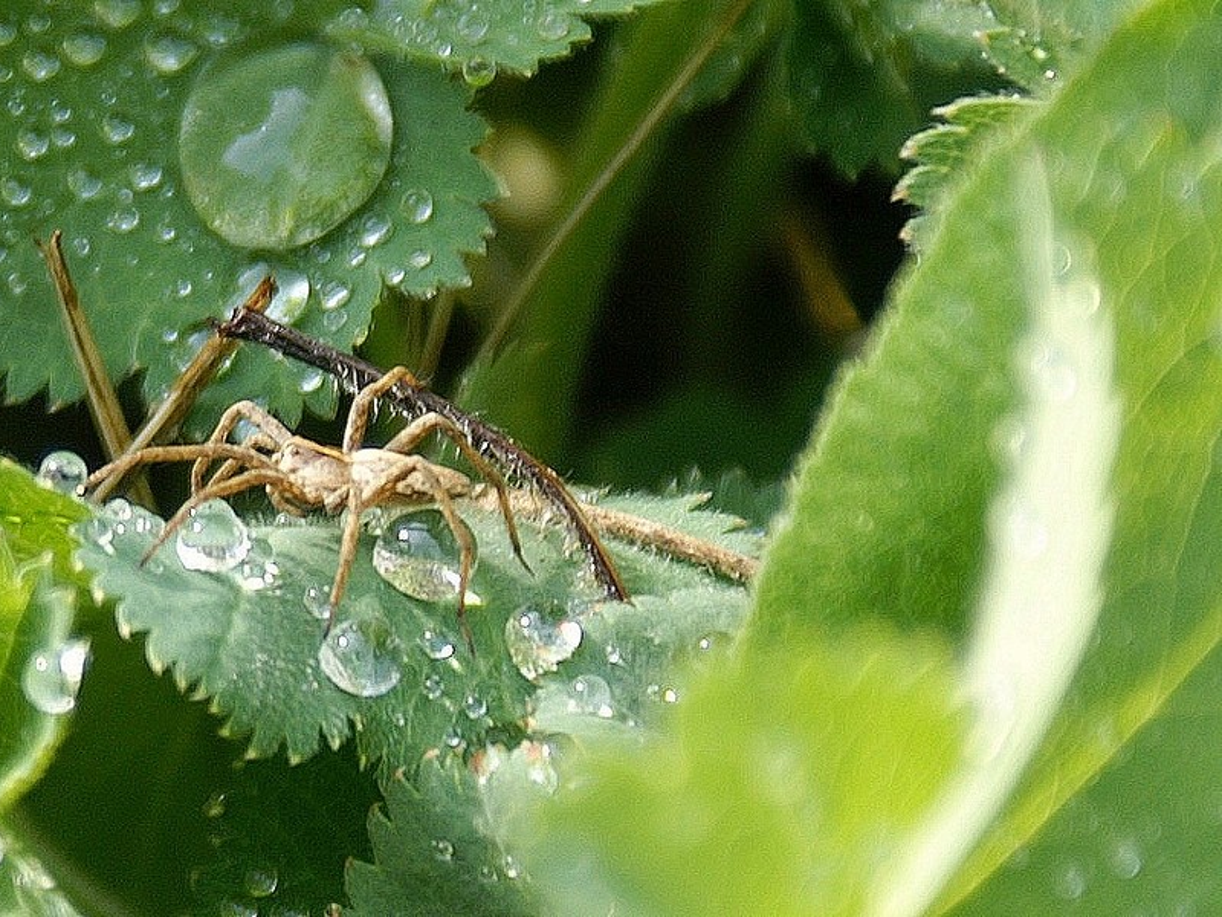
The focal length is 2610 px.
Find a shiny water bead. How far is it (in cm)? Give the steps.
Pixel: (284, 144)
Opposite edges: (193, 204), (382, 81)
Span in the image = √((382 − 193)² + (204 − 81)²) = 225 px
Real span ≈ 1.6 cm
Depth = focal length × real span ÷ span in the image = 2610 × 1.6 ÷ 225 = 18.6 cm
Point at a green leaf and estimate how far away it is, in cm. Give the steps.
Pixel: (408, 635)
Opposite edges: (119, 625), (733, 630)
Span in the image = √((733 − 119)² + (630 − 625)²) = 614 px
Real span ≈ 3.7 cm
Depth = focal length × real span ÷ span in the image = 2610 × 3.7 ÷ 614 = 15.7 cm
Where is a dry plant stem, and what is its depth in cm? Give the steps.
Pixel: (437, 405)
Opposite edges: (239, 311), (627, 589)
Span in the image = √((627 − 239)² + (589 − 311)²) = 477 px
Real span ≈ 3.2 cm
Depth = focal length × real span ÷ span in the image = 2610 × 3.2 ÷ 477 = 17.5 cm
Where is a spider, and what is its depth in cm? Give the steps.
Pixel: (333, 477)
Opposite edges: (92, 474), (507, 499)
Span in the image = √((507 − 92)² + (499 − 474)²) = 416 px
Real span ≈ 2.7 cm
Depth = focal length × real span ÷ span in the image = 2610 × 2.7 ÷ 416 = 16.9 cm
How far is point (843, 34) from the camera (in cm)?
20.4
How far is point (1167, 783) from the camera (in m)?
0.13
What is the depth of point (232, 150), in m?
0.19
